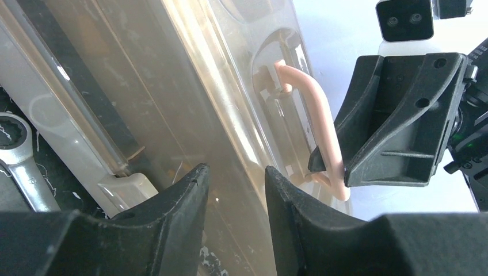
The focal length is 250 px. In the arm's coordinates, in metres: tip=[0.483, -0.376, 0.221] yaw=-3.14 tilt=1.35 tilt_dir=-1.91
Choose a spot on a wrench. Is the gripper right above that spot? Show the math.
Wrench: pixel (17, 160)
Going straight down, the gripper lands at: (75, 187)
Offset right in the picture ~ -0.052 m
Offset up in the picture ~ 0.018 m
Picture right, in the arm's axes = (cos(yaw), sin(yaw)) = (cos(-3.14), sin(-3.14)) = (-1.000, -0.002)
Picture up, in the arm's axes = (-sin(yaw), cos(yaw)) = (0.002, -1.000)
Move = offset right * picture right + offset up * picture up = -0.052 * (-1.000, -0.002) + 0.018 * (0.002, -1.000) = (0.052, -0.018) m
New position = tip + move = (0.483, -0.376) + (0.052, -0.018) = (0.535, -0.394) m
Distance to move = sqrt(0.052**2 + (-0.018)**2) = 0.055 m
Lined up (within 0.02 m)? 0.055 >= 0.02, so no
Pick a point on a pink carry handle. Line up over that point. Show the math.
Pink carry handle: pixel (319, 108)
Going straight down, the gripper lands at: (75, 187)
Offset right in the picture ~ 0.034 m
Offset up in the picture ~ 0.042 m
Picture right, in the arm's axes = (cos(yaw), sin(yaw)) = (cos(-3.14), sin(-3.14)) = (-1.000, -0.002)
Picture up, in the arm's axes = (-sin(yaw), cos(yaw)) = (0.002, -1.000)
Move = offset right * picture right + offset up * picture up = 0.034 * (-1.000, -0.002) + 0.042 * (0.002, -1.000) = (-0.034, -0.042) m
New position = tip + move = (0.483, -0.376) + (-0.034, -0.042) = (0.449, -0.418) m
Distance to move = sqrt((-0.034)**2 + (-0.042)**2) = 0.054 m
Lined up before the move (within 0.02 m)? 0.054 >= 0.02, so no
